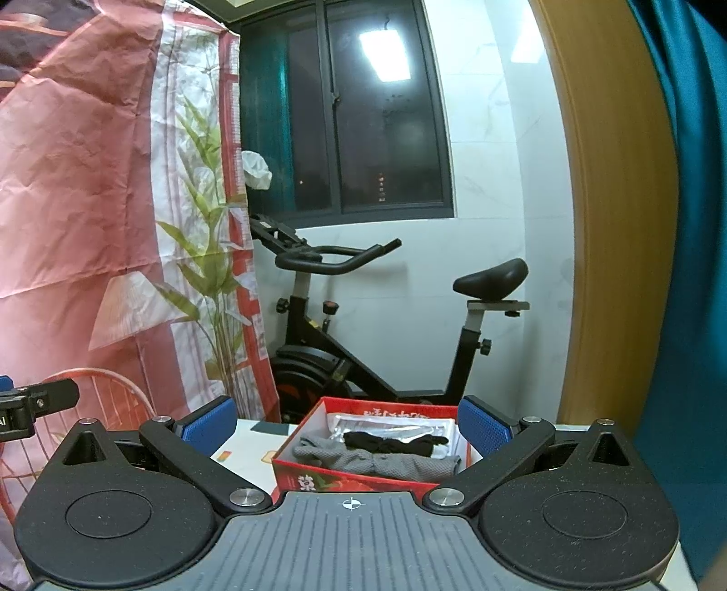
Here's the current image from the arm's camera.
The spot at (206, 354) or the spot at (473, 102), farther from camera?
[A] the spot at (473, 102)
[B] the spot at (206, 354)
[A]
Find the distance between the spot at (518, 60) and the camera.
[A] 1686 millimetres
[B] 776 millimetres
[B]
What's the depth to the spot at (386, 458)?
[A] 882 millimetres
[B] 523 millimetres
[B]
